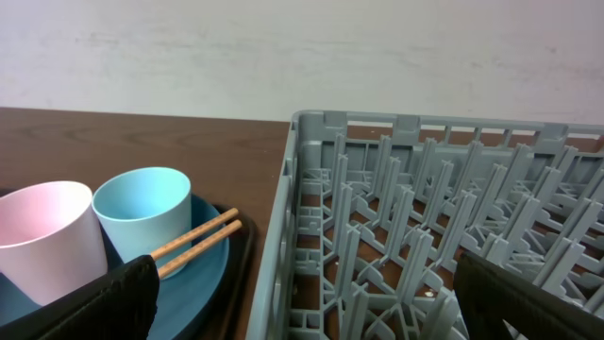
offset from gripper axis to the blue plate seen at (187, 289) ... left by 10.2 cm, down by 14.2 cm
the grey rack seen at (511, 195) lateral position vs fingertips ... right by 27.1 cm
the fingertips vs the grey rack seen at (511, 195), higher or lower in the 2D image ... lower
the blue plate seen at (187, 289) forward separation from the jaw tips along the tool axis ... 13.2 cm
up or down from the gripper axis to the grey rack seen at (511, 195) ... down
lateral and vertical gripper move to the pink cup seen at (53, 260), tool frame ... left by 18.0 cm, down by 8.2 cm
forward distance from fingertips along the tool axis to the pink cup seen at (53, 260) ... 10.1 cm
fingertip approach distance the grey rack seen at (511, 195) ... 27.2 cm
